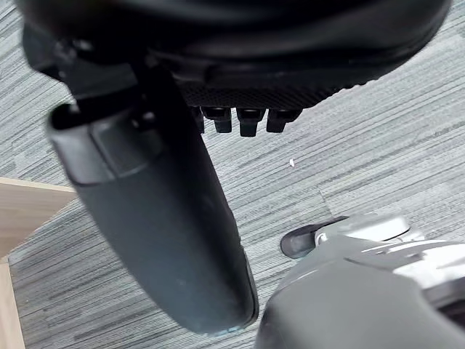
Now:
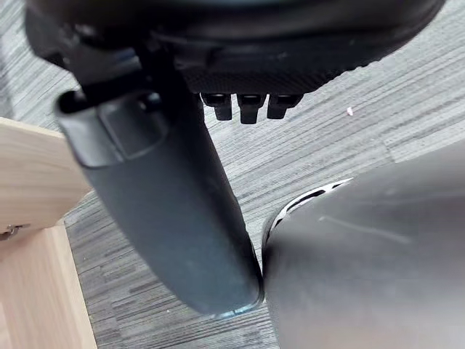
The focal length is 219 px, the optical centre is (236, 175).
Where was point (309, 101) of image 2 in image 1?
[258, 150]
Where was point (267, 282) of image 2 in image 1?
on the gripper
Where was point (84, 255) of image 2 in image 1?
[27, 297]
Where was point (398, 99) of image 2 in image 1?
[332, 155]
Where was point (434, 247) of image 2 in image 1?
out of view
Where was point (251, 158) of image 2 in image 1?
hidden
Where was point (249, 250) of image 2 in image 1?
on the gripper
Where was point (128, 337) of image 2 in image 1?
out of view
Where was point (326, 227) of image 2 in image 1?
out of view
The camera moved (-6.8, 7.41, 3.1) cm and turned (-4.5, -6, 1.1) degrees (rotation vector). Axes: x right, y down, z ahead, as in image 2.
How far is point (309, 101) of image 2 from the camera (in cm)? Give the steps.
In image 1: (258, 150)
Lens distortion: small
Without the rotation = (258, 150) rotated by (4.5, 6, -1.1) degrees = (281, 131)
Parallax in y = 131 - 101 = 30 px
Pixels from centre = 131 - 175 = -44 px
Depth = (focal length * move down - pixels from centre * move ahead) / parallax = (219 * 7.41 - (-44) * 3.1) / 30 = (1622.79 - (-136.4)) / 30 = 1759.19 / 30 = 58.6 cm
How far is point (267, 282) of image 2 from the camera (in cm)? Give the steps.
In image 1: it moves with the camera, so can't triangulate
Estimated depth ≈ 9.0 cm
